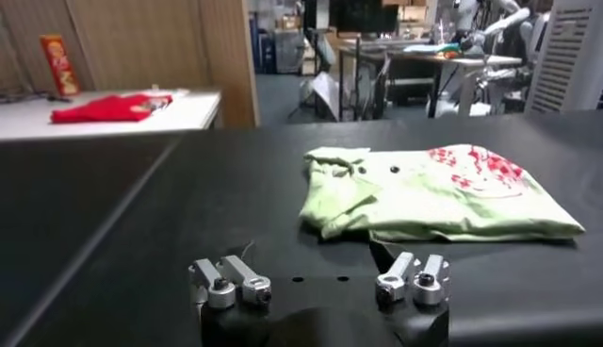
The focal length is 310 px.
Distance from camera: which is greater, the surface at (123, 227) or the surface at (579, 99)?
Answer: The more distant is the surface at (579, 99).
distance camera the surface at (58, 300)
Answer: I'd say 11.2 inches.
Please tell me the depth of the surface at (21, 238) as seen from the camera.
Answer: The surface at (21, 238) sits about 14.7 inches away.
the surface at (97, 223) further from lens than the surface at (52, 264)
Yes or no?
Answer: yes
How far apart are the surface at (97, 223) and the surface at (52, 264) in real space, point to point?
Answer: It comes to 3.0 inches.
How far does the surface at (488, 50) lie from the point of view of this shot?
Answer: Its depth is about 101.6 inches.
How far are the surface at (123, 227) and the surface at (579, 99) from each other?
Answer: It comes to 63.4 inches.
